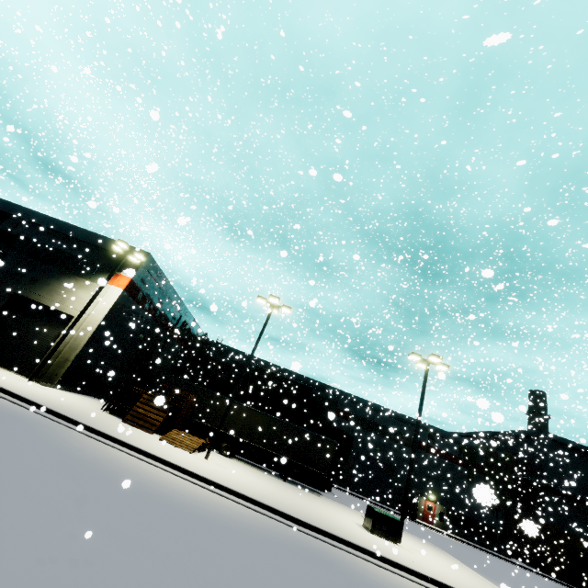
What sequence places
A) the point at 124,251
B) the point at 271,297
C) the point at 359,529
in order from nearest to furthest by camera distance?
the point at 359,529 < the point at 271,297 < the point at 124,251

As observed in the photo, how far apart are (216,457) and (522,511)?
45.8m

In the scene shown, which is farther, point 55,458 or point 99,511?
point 55,458

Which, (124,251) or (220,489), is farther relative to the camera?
(124,251)

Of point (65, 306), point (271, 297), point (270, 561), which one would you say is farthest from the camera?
point (65, 306)

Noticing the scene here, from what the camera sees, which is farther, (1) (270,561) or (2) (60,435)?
(2) (60,435)

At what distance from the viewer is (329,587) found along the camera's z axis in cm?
704

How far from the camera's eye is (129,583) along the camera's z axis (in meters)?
4.31

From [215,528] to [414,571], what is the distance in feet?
26.8

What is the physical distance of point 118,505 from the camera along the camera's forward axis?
6.69 m

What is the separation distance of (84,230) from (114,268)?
6.29 metres

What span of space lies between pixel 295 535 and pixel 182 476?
15.3 ft

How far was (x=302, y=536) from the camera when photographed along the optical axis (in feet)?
33.8

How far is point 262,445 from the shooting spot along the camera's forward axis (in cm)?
2375

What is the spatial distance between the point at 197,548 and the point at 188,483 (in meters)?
5.21

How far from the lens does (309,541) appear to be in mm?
9969

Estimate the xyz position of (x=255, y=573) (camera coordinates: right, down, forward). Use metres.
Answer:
(-0.80, 5.90, 6.20)

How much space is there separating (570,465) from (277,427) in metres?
42.1

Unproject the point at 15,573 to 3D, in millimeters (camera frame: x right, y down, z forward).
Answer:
(-3470, 3481, 3658)

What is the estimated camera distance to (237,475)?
14.9 meters

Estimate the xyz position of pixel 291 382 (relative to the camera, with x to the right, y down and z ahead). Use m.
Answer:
(-0.24, 9.15, 30.33)

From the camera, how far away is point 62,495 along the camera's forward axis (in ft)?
20.0

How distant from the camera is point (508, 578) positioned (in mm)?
20516
